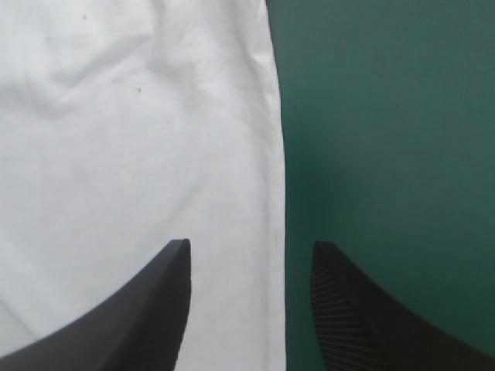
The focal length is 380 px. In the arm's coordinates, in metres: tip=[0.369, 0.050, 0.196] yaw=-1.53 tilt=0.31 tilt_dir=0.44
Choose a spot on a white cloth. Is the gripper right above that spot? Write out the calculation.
White cloth: pixel (141, 131)
Spot straight below the gripper: (270, 207)
Error right in the image ≈ -0.080 m
Error up in the image ≈ 0.043 m
Image right, in the arm's axes = (cos(yaw), sin(yaw)) = (cos(-1.53), sin(-1.53)) = (0.041, -0.999)
Image up, in the arm's axes = (-sin(yaw), cos(yaw)) = (0.999, 0.041)
Move = error right · image right + error up · image up = -0.080 · (0.041, -0.999) + 0.043 · (0.999, 0.041) = (0.040, 0.082) m
New position = tip + move = (0.369, 0.050) + (0.040, 0.082) = (0.409, 0.132) m
Distance to move = √(0.040² + 0.082²) = 0.091 m
Lined up (within 0.02 m)? 0.091 ≥ 0.02, so no
